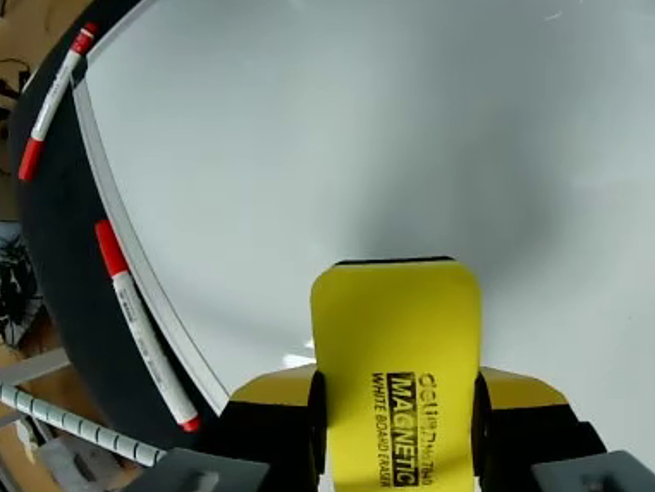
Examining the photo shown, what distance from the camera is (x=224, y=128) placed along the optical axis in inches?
7.57

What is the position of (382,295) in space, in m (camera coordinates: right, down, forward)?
(0.015, 0.013, 0.097)

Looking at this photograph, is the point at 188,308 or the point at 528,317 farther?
the point at 188,308

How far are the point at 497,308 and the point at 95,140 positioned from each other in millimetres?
280

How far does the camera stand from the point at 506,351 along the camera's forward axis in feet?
0.544

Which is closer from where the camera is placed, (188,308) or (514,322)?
(514,322)

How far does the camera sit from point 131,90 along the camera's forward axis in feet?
0.680

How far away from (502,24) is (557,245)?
4.99 inches

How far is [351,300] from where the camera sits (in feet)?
0.326

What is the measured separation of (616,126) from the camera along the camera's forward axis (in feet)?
0.478

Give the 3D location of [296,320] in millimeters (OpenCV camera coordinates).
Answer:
(-17, 39, 188)

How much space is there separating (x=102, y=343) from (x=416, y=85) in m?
0.269

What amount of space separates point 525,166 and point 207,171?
0.564ft

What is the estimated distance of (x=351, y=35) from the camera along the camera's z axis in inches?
6.89

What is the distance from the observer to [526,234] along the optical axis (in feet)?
0.529

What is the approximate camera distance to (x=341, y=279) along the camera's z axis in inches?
3.95
